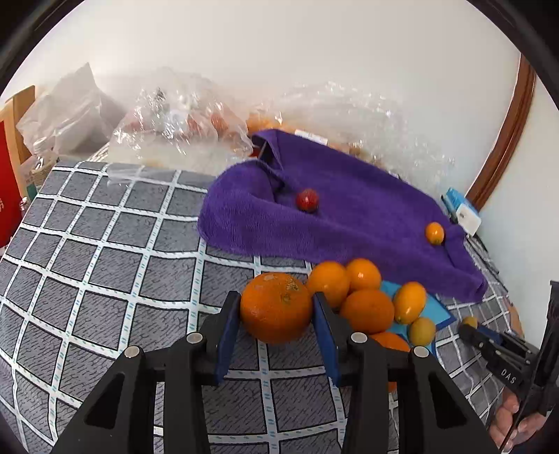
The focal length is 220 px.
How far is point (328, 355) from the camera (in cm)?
7.6
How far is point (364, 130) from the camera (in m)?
0.362
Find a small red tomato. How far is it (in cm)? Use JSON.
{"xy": [307, 200], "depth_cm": 20.3}
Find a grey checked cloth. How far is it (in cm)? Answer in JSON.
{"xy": [104, 261], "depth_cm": 11.7}
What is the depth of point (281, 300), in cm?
9.9
